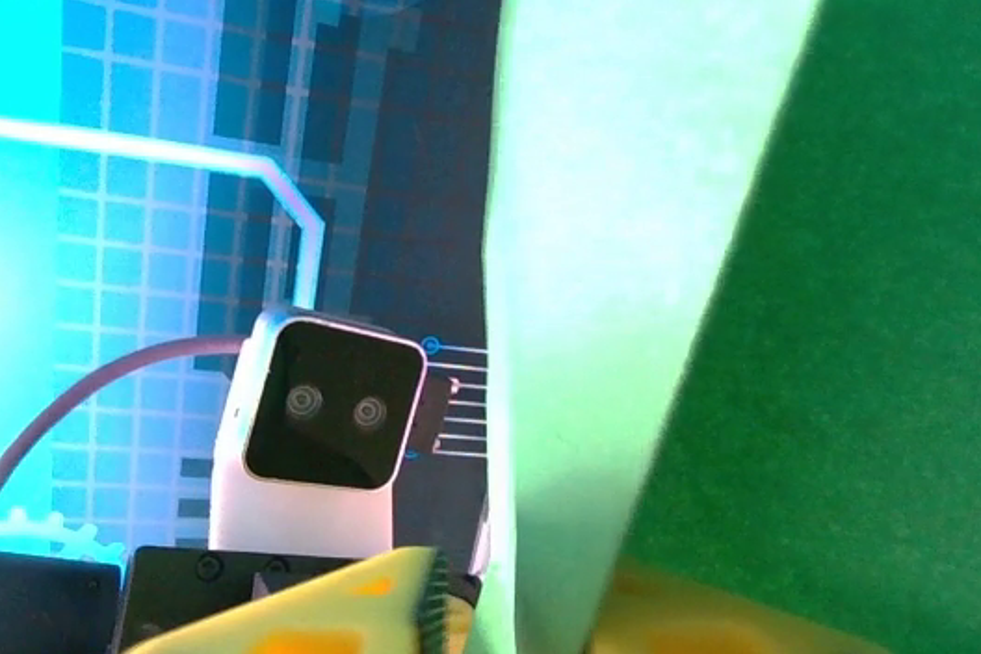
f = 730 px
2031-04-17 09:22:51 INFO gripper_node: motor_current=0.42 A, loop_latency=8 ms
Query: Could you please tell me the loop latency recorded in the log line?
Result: The recorded loop latency is 8 ms.
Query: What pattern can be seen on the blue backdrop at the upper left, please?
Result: A grid of pale lines
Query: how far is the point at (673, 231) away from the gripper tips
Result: approx. 55 mm
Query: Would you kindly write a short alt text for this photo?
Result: A white device with a black face stands before a blue backdrop, with a large green surface filling the right side.
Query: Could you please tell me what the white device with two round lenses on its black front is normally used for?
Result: It looks like a camera, which is normally used for capturing images or video.
